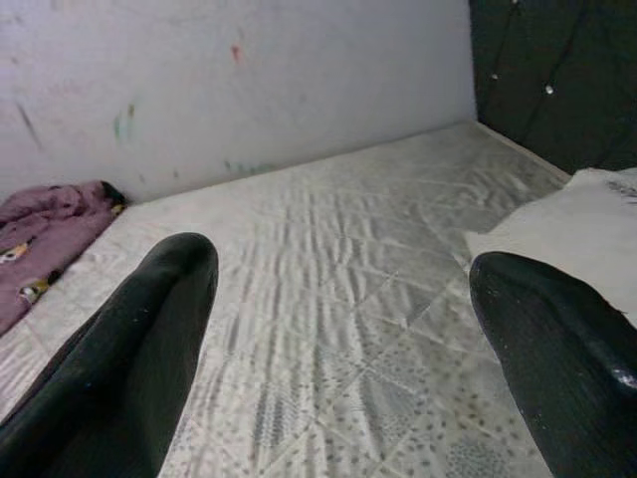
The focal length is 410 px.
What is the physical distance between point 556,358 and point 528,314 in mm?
10

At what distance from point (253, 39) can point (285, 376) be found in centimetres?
103.8

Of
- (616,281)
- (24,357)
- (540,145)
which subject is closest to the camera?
(616,281)

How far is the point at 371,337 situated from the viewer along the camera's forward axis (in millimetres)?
607

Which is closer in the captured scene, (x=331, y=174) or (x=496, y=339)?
(x=496, y=339)

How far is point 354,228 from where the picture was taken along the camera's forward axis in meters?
0.904

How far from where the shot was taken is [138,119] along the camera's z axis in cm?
132.8

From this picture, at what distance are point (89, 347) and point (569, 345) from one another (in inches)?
3.04

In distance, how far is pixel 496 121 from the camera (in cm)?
116.7

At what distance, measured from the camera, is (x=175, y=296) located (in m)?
0.075

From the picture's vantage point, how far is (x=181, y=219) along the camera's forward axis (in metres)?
1.206

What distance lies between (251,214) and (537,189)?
2.294ft

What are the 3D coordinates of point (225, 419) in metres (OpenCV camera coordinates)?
(-0.126, 0.243, 0.537)

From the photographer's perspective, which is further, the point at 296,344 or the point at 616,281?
the point at 296,344

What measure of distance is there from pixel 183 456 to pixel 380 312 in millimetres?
342

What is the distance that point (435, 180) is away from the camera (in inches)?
39.93

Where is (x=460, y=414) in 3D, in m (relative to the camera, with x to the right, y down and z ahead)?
(0.163, 0.206, 0.468)

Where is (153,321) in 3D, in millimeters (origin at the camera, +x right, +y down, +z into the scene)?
(-28, 14, 67)

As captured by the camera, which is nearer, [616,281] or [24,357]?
[616,281]

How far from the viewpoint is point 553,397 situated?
0.073m

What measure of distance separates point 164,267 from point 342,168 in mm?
1186

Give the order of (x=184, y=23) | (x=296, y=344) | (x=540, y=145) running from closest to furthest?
(x=296, y=344)
(x=540, y=145)
(x=184, y=23)

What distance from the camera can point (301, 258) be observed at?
84.6 cm
